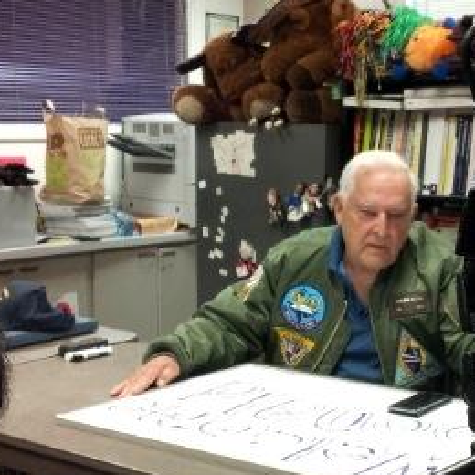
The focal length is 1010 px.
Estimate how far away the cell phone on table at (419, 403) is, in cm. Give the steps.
Edge pixels: (388, 410), (450, 399)
Physical size ~ 12.1 cm
Size in pixels = sqrt((450 - 388)**2 + (410 - 399)**2) = 63 px
Depth = focal length * physical size / size in pixels = 1010 * 12.1 / 63 = 194.0 cm
